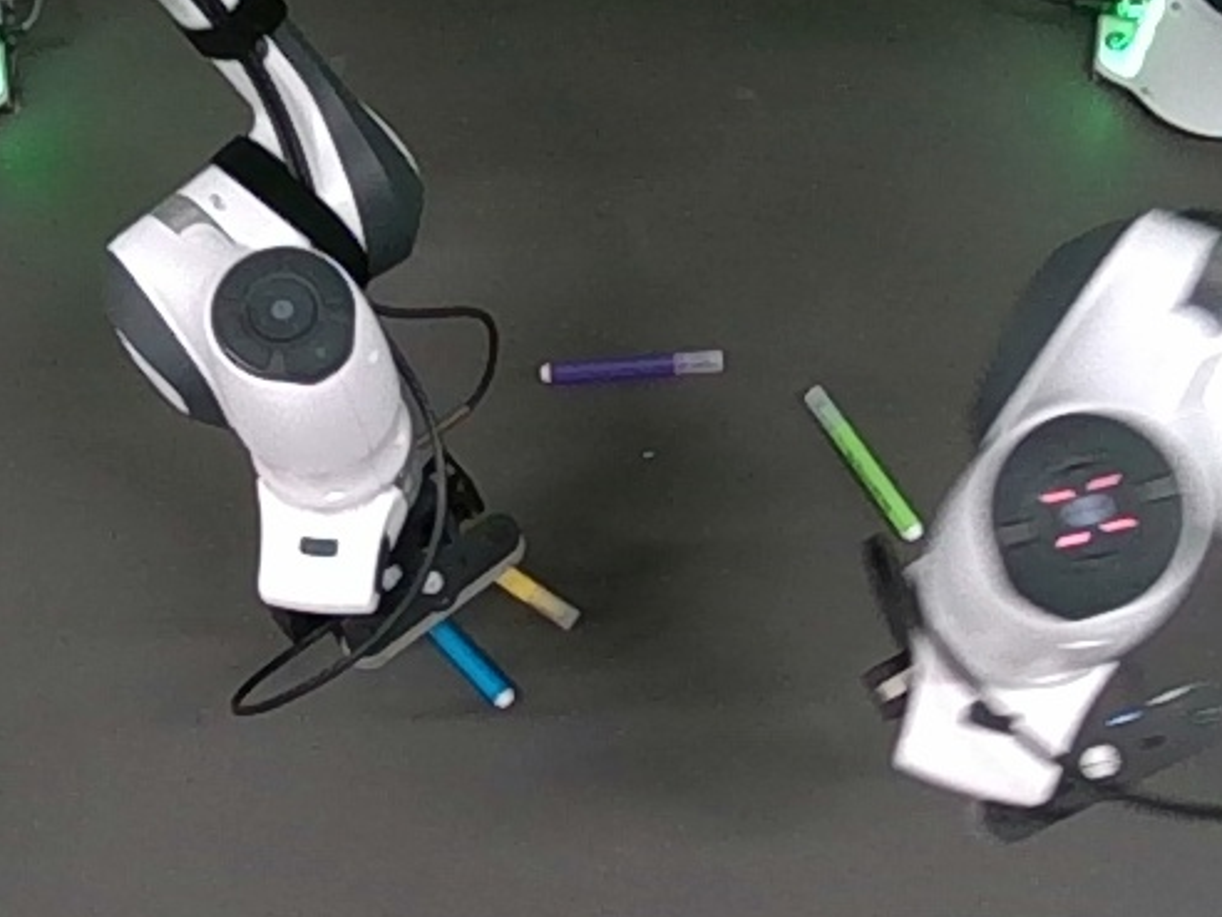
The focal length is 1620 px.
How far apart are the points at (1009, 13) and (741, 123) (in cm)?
23.9
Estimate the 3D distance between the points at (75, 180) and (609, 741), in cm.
61.3
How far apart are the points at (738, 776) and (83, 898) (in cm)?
43.9
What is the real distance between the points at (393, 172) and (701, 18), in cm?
54.9
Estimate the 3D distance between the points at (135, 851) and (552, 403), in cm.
42.9
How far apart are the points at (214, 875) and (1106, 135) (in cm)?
85.4
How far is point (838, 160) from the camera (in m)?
1.235
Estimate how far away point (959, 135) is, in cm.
123.6
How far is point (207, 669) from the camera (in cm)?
111.4
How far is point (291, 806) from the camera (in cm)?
107.6
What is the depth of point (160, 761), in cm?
109.3
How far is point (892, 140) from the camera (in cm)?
123.7
